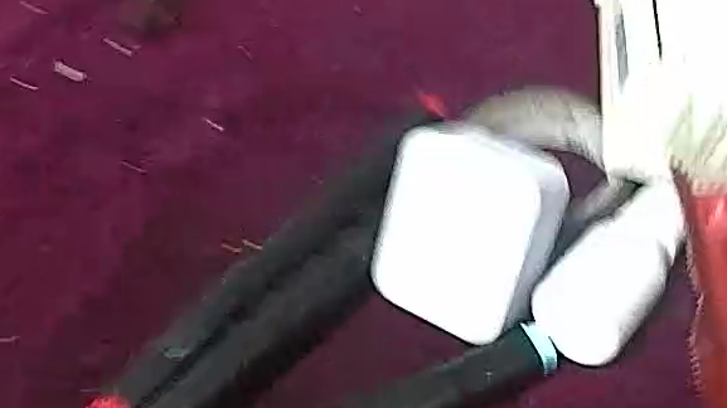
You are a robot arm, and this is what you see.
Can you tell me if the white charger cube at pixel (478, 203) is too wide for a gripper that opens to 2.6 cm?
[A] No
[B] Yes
B
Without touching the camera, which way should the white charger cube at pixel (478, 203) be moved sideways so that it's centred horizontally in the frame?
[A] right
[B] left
B
